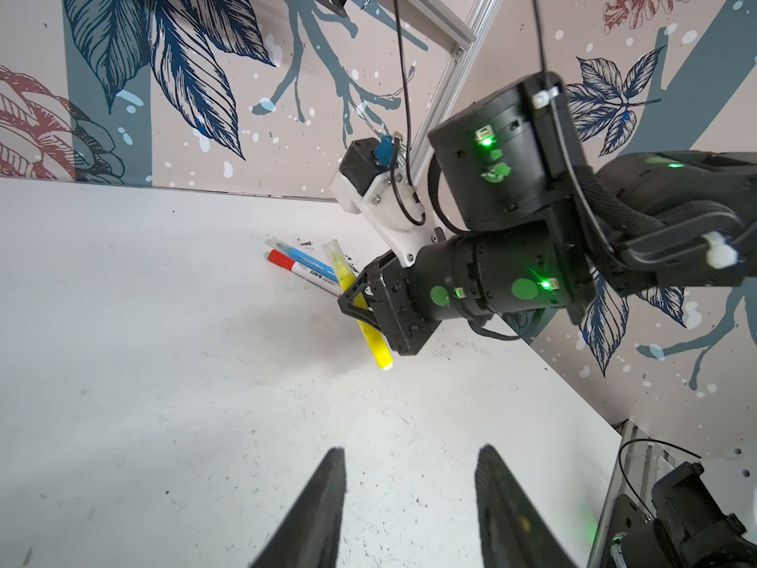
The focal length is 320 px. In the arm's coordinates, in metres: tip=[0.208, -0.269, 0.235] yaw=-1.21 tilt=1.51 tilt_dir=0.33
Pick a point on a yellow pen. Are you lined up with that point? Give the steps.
Yellow pen: at (333, 253)
Going straight down, the gripper lands: below the picture
Offset right in the picture ≈ -0.042 m
Offset up in the picture ≈ 0.249 m
Picture right, in the arm's axes = (cos(yaw), sin(yaw)) = (cos(-1.21), sin(-1.21)) = (0.353, -0.936)
Picture up, in the arm's axes = (-sin(yaw), cos(yaw)) = (0.936, 0.353)
Move = offset right × picture right + offset up × picture up = -0.042 × (0.353, -0.936) + 0.249 × (0.936, 0.353) = (0.218, 0.127) m
Target = tip + move = (0.208, -0.269) + (0.218, 0.127) = (0.426, -0.142) m
Distance to move = √(0.218² + 0.127²) = 0.252 m
Lined up (within 0.02 m)? 0.252 ≥ 0.02, so no
